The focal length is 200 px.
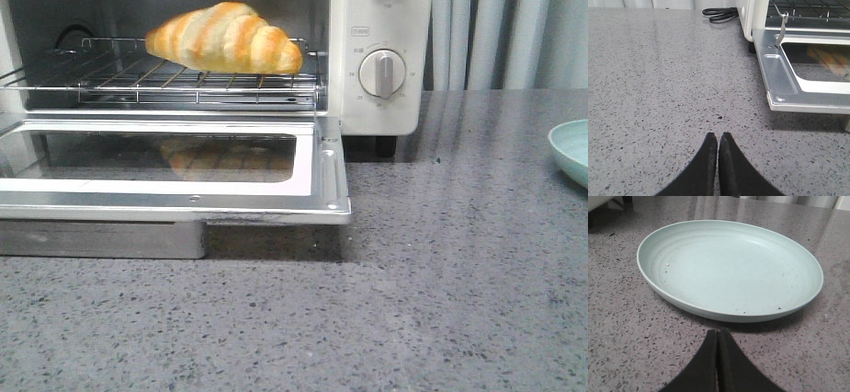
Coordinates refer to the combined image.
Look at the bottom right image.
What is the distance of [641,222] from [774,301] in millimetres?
263

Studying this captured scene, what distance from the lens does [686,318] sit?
0.588 ft

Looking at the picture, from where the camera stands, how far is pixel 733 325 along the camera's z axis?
0.178 metres

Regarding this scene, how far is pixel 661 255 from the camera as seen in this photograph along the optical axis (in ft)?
0.806

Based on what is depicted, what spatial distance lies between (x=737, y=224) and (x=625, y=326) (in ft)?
0.712

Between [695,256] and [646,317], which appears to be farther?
[695,256]

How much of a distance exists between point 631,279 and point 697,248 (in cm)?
10.0

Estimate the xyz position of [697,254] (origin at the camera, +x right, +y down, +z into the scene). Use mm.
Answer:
(-30, -46, 264)

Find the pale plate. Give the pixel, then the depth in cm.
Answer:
[729,269], 24.4 cm

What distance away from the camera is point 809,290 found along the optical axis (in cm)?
20.8

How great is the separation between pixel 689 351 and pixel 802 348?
0.092 meters

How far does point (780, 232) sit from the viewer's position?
0.369 m

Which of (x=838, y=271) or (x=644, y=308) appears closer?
(x=644, y=308)

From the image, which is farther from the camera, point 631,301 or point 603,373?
point 631,301

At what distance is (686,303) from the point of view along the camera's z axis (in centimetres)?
15.3

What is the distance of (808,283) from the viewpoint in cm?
21.9

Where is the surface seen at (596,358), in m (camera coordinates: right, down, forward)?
(-0.088, 0.048, 0.142)

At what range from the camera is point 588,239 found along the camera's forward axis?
27.3 cm
